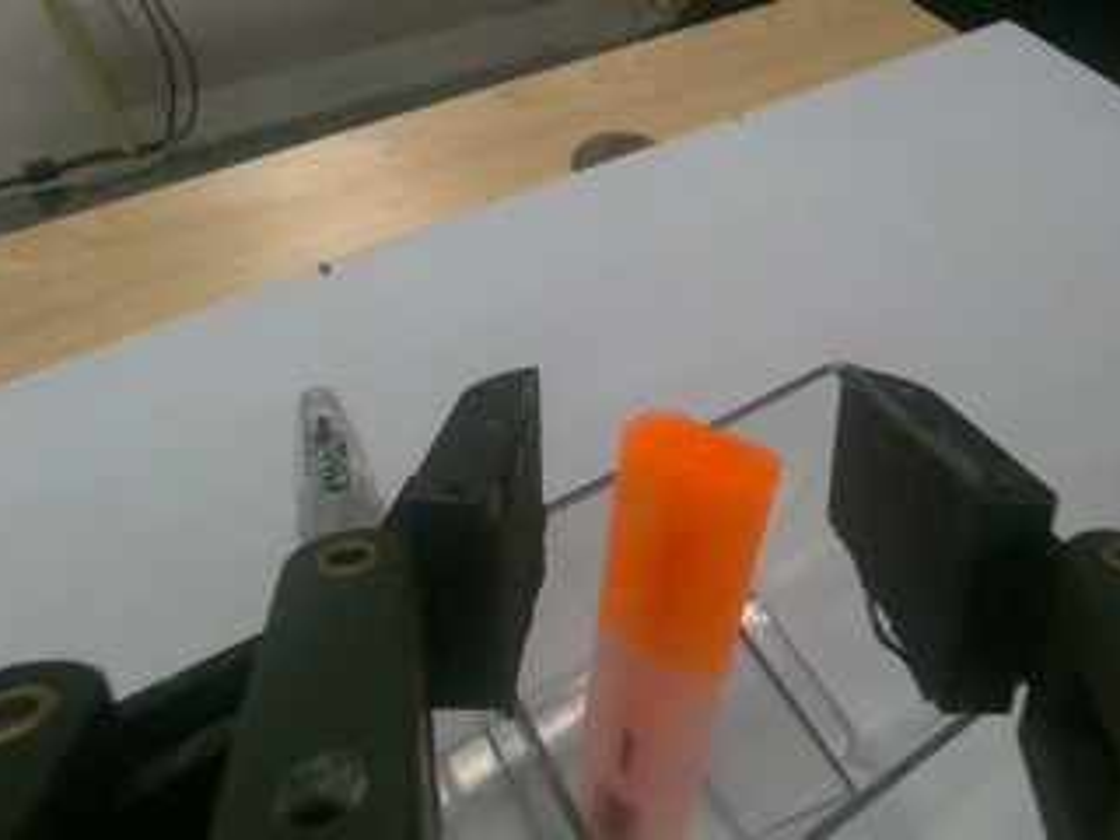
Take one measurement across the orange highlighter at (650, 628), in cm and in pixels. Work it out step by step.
True size ~ 2.3 cm
Edges: (598, 621), (733, 640)
Size in pixels = sqrt((733 - 598)**2 + (640 - 621)**2) = 136 px
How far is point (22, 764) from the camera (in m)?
0.052
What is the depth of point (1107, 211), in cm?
33.9
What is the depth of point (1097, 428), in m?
0.268
